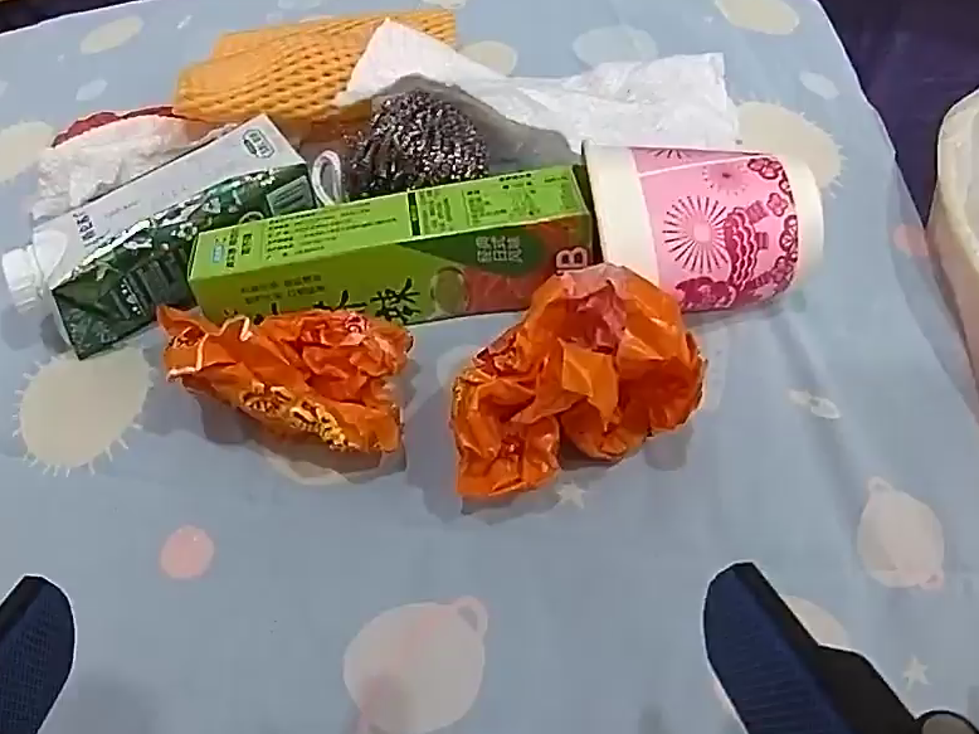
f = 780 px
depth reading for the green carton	270 millimeters
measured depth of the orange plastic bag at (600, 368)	208 millimeters
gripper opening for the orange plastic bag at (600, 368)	71 millimeters
